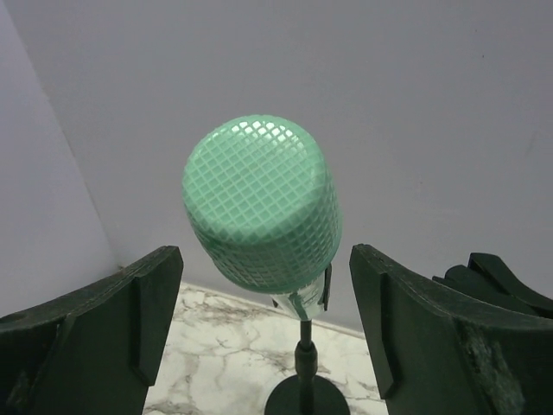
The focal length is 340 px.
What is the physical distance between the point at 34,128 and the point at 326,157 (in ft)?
1.508

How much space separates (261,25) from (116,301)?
0.353 metres

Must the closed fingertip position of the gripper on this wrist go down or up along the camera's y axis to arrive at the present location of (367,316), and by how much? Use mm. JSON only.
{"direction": "down", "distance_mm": 19}

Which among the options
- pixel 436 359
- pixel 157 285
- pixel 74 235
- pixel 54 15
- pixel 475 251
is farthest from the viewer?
pixel 74 235

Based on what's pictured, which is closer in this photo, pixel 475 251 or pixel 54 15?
pixel 475 251

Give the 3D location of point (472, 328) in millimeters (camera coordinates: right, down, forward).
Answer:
(33, 20, 57)

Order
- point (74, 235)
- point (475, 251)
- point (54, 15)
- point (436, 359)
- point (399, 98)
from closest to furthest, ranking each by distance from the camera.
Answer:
point (436, 359) < point (399, 98) < point (475, 251) < point (54, 15) < point (74, 235)

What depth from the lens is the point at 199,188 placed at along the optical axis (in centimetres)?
8.0

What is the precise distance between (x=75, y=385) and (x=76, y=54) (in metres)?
0.536

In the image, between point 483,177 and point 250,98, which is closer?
point 483,177

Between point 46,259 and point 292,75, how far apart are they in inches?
20.31

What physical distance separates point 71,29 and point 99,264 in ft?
1.410

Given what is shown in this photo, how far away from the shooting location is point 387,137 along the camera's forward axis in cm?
37.1

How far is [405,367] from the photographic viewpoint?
0.282 feet

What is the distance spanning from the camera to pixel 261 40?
0.371m

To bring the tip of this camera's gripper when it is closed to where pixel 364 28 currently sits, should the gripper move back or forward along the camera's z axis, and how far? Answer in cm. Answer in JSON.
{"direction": "forward", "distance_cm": 17.8}

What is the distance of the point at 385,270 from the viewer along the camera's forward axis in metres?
0.107

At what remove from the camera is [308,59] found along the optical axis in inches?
14.22

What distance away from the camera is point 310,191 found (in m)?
0.076

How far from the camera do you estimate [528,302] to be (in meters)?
0.162

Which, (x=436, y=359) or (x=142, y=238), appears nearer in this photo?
(x=436, y=359)

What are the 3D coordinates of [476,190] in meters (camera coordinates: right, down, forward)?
(0.214, -0.020, 0.364)

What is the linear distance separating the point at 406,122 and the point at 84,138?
0.503 m

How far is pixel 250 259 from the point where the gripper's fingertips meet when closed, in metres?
0.067

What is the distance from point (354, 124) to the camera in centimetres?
37.8

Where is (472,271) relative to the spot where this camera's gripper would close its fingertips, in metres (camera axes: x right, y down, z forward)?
(0.115, 0.015, 0.041)

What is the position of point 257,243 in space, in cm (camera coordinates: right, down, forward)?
(-0.5, 0.8, 7.6)
